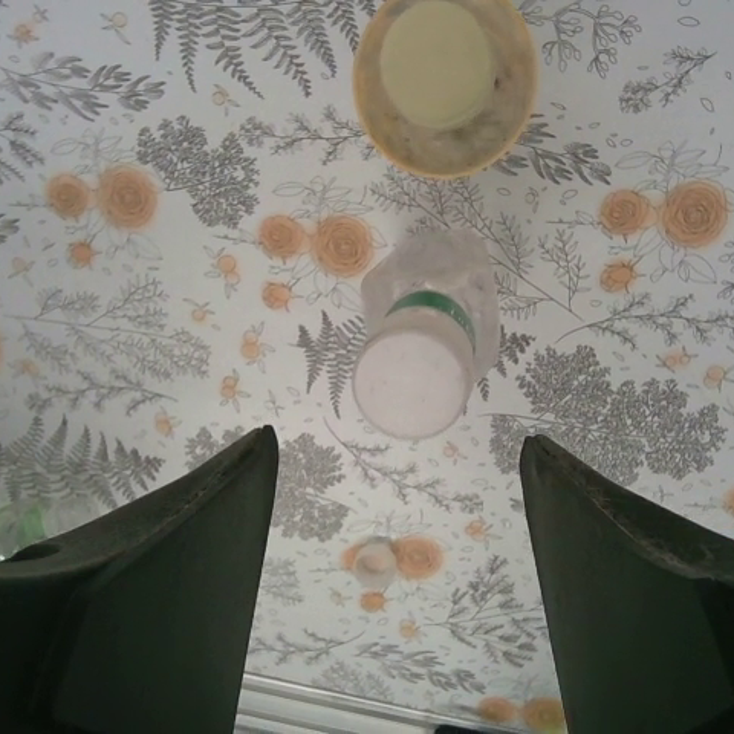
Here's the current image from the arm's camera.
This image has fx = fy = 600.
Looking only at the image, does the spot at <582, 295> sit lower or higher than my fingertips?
higher
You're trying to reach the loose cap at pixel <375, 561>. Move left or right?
left
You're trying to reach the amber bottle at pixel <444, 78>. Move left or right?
right
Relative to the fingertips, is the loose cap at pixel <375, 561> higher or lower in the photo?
lower
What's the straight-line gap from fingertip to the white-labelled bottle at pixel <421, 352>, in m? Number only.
0.049
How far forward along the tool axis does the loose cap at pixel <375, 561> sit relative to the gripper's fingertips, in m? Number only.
0.099
